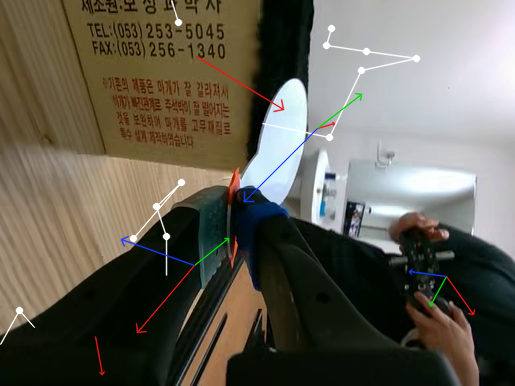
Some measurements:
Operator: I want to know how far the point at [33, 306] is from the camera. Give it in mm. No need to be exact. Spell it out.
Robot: One hundred fifty-eight millimetres.
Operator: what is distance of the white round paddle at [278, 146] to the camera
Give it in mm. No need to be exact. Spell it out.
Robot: One hundred sixty-one millimetres.
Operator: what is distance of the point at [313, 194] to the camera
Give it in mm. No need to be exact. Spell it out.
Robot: Two thousand one hundred twenty-four millimetres.
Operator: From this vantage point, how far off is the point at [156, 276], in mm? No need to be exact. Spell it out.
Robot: Seventy-four millimetres.
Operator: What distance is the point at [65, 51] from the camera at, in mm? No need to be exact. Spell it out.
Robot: One hundred fifty-five millimetres.
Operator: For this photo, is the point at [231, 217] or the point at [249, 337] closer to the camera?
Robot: The point at [231, 217].
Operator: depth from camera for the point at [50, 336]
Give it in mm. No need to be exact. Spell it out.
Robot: Fifty-two millimetres.
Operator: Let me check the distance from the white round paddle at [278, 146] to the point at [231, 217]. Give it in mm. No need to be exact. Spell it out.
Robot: Sixty-two millimetres.
